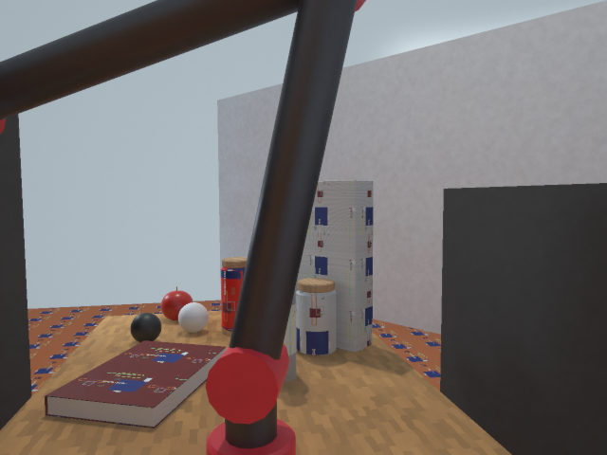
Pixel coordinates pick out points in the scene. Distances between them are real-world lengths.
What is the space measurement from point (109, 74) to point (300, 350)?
20.96 inches

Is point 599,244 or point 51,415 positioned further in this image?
point 599,244

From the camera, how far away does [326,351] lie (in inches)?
30.86

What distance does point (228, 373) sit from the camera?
42.4 centimetres

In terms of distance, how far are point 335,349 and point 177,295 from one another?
39.6cm

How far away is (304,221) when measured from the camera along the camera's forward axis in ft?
1.41

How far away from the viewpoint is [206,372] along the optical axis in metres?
0.69

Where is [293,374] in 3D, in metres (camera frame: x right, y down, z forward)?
(-0.015, 0.223, 0.689)

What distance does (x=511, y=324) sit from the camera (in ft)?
3.07

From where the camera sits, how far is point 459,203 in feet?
3.71

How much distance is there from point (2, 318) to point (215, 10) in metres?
0.82

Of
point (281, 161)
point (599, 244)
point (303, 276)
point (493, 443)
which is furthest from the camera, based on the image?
point (303, 276)

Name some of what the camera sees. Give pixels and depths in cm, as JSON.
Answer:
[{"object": "ball", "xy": [193, 318], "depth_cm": 90.4}, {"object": "jar", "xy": [316, 317], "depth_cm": 77.5}, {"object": "book", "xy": [136, 385], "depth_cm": 60.9}]

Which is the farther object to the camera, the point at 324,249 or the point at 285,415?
the point at 324,249

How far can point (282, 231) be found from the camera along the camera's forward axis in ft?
1.38

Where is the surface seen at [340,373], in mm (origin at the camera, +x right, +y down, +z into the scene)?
(57, 229, 715)

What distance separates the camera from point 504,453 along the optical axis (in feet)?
1.61

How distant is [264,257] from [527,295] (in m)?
0.67
